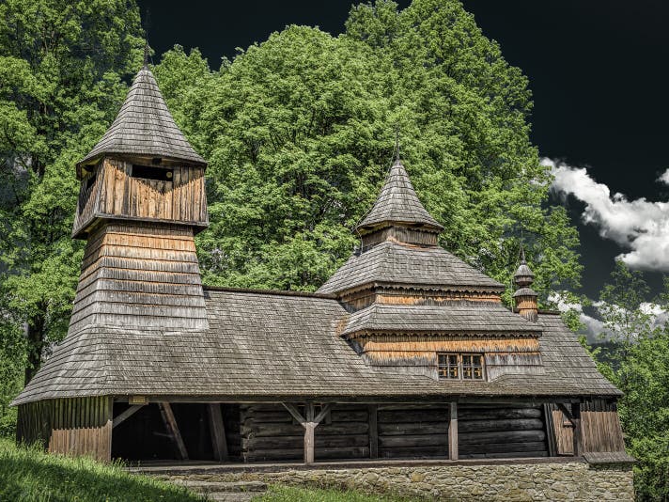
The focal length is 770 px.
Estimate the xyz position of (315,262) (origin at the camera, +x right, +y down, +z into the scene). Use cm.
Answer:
(-81, 49, 3222)

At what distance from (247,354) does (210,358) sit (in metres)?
1.18

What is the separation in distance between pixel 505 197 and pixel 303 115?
1108 cm

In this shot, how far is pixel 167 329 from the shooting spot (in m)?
21.9

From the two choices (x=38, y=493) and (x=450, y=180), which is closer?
(x=38, y=493)

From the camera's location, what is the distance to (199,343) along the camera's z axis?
21664 mm

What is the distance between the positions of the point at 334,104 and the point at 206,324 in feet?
54.5

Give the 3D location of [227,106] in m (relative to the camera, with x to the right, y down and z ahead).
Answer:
(-4.96, -6.71, 35.78)

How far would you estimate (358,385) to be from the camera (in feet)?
72.1

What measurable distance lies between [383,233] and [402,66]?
19062 mm

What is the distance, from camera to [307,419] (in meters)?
21.1

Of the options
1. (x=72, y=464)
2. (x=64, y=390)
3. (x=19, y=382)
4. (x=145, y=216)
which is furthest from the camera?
(x=19, y=382)

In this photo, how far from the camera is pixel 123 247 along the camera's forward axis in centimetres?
2249

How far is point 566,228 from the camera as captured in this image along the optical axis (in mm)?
40707

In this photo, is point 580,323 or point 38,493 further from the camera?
point 580,323

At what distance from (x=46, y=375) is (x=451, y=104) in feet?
90.3

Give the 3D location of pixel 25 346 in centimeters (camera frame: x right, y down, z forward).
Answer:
(-1267, 391, 3161)

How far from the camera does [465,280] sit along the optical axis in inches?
1014

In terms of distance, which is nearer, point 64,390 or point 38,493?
point 38,493

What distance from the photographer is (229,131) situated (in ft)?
115

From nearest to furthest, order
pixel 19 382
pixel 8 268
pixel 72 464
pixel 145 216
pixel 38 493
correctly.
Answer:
1. pixel 38 493
2. pixel 72 464
3. pixel 145 216
4. pixel 8 268
5. pixel 19 382

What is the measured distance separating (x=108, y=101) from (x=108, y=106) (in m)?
0.40

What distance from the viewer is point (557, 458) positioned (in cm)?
2447
